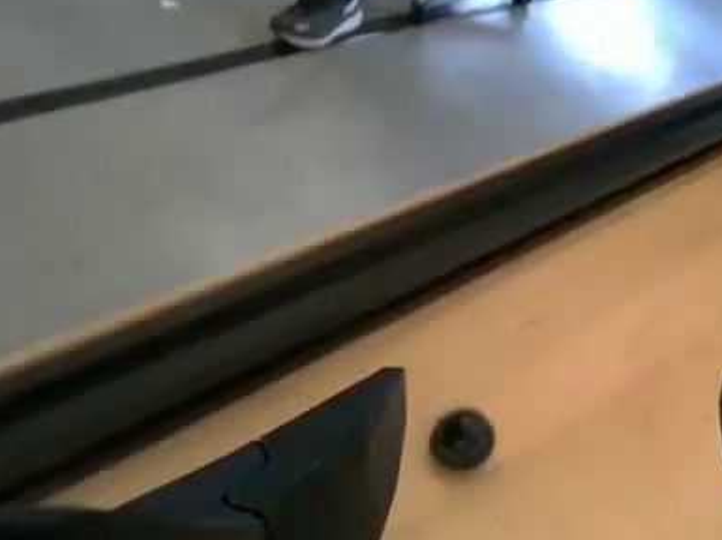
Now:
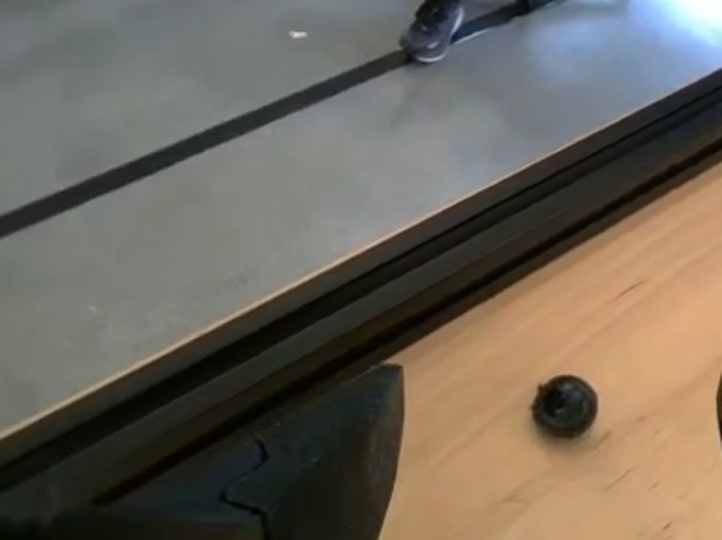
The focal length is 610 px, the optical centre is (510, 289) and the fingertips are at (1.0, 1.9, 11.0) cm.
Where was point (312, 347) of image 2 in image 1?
[199, 368]
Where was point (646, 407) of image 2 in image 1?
[539, 442]
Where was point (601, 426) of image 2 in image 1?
[495, 460]
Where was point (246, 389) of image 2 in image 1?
[121, 409]
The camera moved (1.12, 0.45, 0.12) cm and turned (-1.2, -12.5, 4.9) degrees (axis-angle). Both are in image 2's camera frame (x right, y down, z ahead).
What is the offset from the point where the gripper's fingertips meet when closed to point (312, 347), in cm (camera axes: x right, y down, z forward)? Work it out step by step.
Same point in image 1: (199, 368)
Lens distortion: small
Corrected for the turn = (199, 368) rotated by (1.2, 12.5, -4.9) degrees = (359, 368)
Parallax in x = 359 - 312 = 47 px
Pixels from centre = 359 - 510 = -151 px
Depth = (focal length * move right - pixels from centre * move ahead) / parallax = (610 * 1.12 - (-151) * 0.12) / 47 = (683.2 - (-18.12)) / 47 = 701.32 / 47 = 14.9 cm
Right of the camera = (x - centre x) * depth / focal length = (312 - 510) * 14.9 / 610 = -4.8 cm
Down from the camera = (y - centre y) * depth / focal length = (347 - 289) * 14.9 / 610 = 1.4 cm
Offset = (right, down, depth) - fingertips = (-4.8, 1.4, 14.9) - (1.0, 1.9, 11.0) = (-5.8, -0.5, 3.9) cm
Between the fingers? no
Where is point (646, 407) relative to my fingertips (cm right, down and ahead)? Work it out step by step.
Same point in image 1: (539, 442)
Lens distortion: small
Corrected for the turn = (539, 442) rotated by (1.2, 12.5, -4.9) degrees = (688, 425)
Parallax in x = 688 - 646 = 42 px
Pixels from centre = 688 - 510 = 178 px
Depth = (focal length * move right - pixels from centre * move ahead) / parallax = (610 * 1.12 - 178 * 0.12) / 42 = (683.2 - 21.36) / 42 = 661.84 / 42 = 15.8 cm
Right of the camera = (x - centre x) * depth / focal length = (646 - 510) * 15.8 / 610 = 3.5 cm
Down from the camera = (y - centre y) * depth / focal length = (407 - 289) * 15.8 / 610 = 3.1 cm
Offset = (right, down, depth) - fingertips = (3.5, 3.1, 15.8) - (1.0, 1.9, 11.0) = (2.5, 1.2, 4.8) cm
Between the fingers? no
